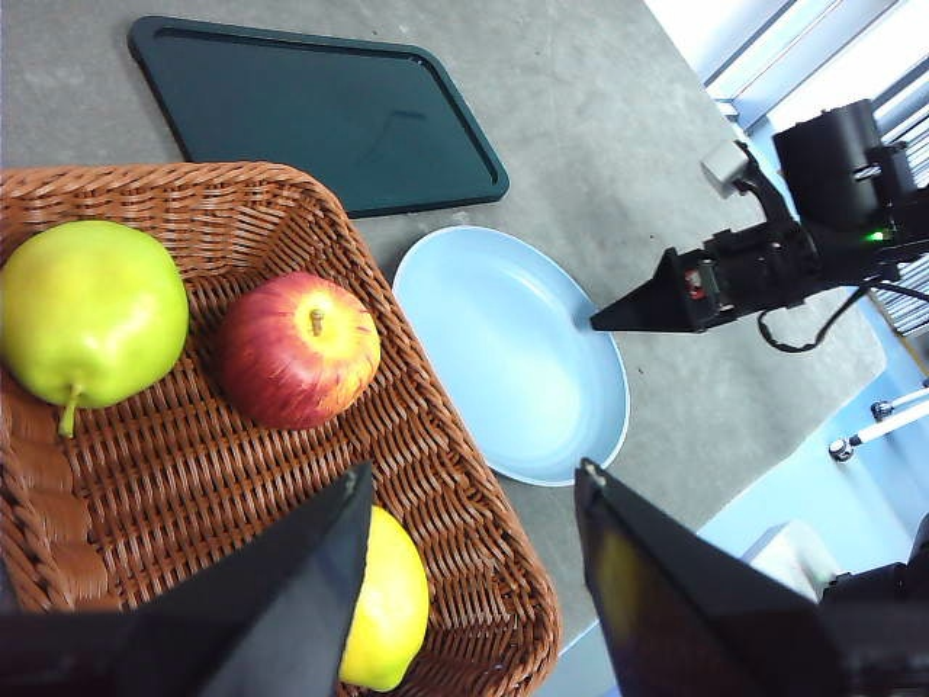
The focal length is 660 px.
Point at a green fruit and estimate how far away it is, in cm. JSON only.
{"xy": [92, 289], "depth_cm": 25.1}
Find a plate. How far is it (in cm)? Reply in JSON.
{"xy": [533, 381], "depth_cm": 48.6}
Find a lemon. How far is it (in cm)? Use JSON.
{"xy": [392, 609], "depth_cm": 27.4}
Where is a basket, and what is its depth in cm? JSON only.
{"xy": [166, 478], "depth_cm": 30.2}
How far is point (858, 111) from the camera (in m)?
0.382
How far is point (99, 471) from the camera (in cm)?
28.7
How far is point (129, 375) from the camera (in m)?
0.261
